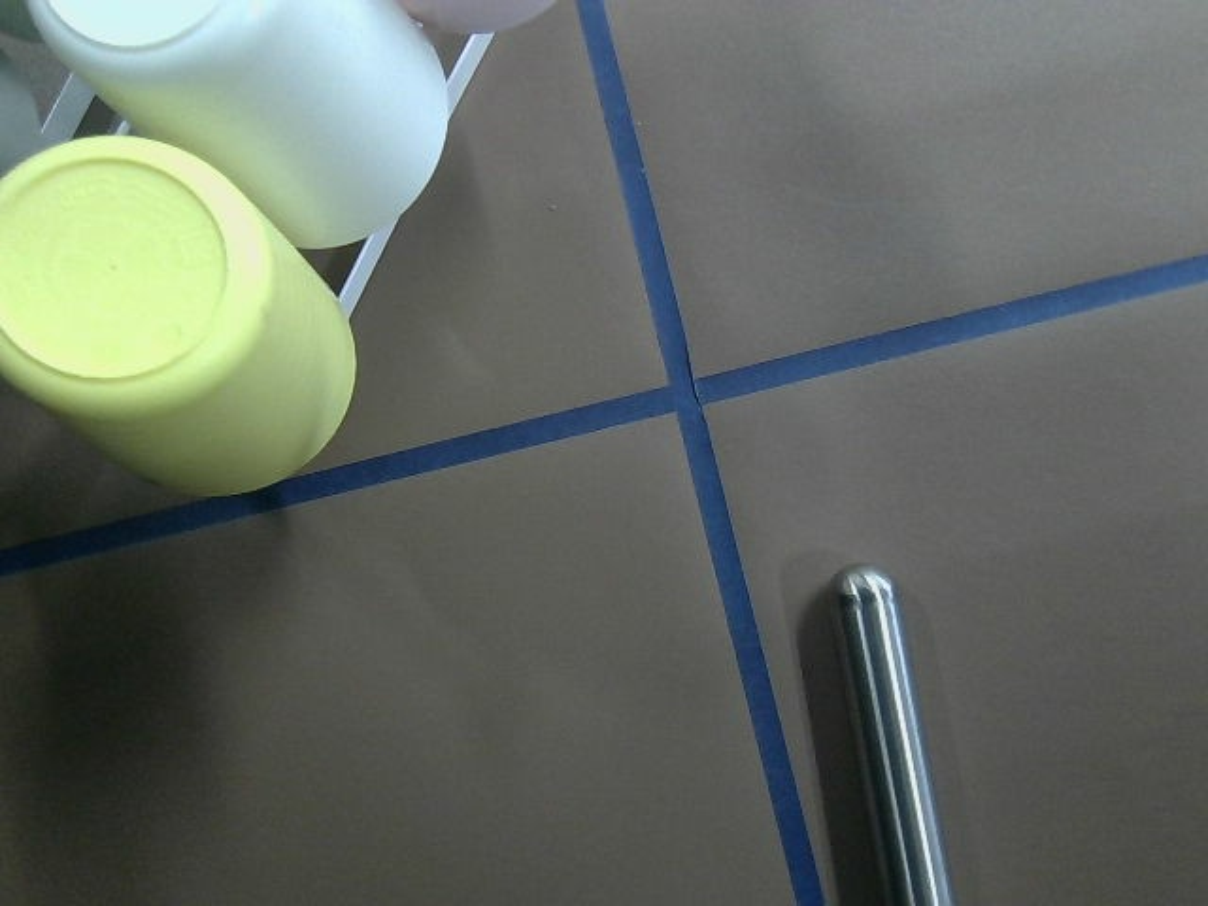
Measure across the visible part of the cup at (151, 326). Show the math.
Real span ≈ 5.6 cm
Edges: (77, 429), (245, 199)
Span in pixels = sqrt((245 - 77)^2 + (429 - 199)^2) = 285 px
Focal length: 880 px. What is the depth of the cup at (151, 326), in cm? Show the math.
Distance = focal length * real span / span in pixels = 880 * 5.6 / 285 = 17.3 cm
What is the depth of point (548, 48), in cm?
32.3
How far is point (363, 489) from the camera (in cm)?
32.3
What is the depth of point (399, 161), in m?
0.230
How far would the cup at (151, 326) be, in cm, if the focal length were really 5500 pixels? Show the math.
Distance = focal length * real span / span in pixels = 5500 * 5.6 / 285 = 108.1 cm
